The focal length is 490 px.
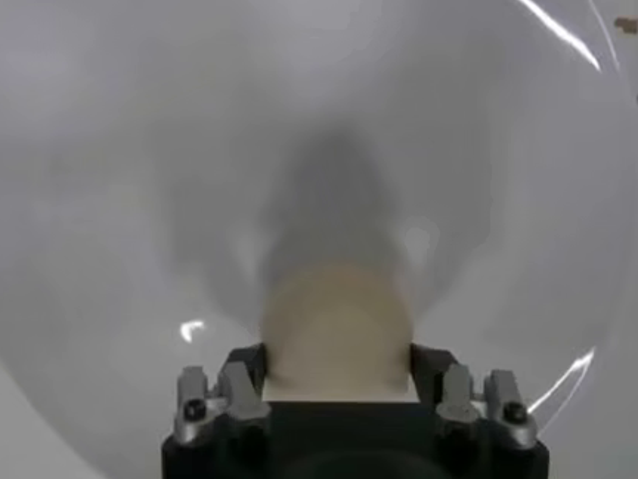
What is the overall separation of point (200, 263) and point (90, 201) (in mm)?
56

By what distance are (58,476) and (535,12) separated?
313mm

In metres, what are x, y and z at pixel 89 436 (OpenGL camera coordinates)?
(-0.110, -0.094, -0.231)

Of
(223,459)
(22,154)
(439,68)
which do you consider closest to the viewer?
(223,459)

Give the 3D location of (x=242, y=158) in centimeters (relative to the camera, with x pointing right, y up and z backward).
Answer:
(-3.5, 3.7, -22.6)

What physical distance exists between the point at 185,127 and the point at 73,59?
54 millimetres

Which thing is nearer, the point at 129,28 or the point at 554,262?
the point at 129,28

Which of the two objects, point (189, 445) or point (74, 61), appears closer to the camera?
point (189, 445)

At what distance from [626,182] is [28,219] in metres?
0.276

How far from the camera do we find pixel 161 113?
0.220 metres

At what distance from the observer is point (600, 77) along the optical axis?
22.9cm

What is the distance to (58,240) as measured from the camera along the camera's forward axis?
0.713ft

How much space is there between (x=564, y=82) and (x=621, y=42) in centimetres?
5.2

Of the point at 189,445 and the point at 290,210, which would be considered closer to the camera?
the point at 189,445

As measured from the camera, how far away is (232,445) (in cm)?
14.1

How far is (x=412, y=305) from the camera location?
0.240 meters

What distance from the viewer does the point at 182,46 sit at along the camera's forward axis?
0.219m

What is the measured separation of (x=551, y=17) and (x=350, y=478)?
21.7cm

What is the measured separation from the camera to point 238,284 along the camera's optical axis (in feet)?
0.755

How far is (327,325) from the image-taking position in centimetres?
22.3

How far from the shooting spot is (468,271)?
0.790 ft

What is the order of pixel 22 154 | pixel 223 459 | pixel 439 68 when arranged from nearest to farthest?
pixel 223 459, pixel 22 154, pixel 439 68

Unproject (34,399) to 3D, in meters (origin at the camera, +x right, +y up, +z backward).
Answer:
(-0.134, -0.075, -0.227)
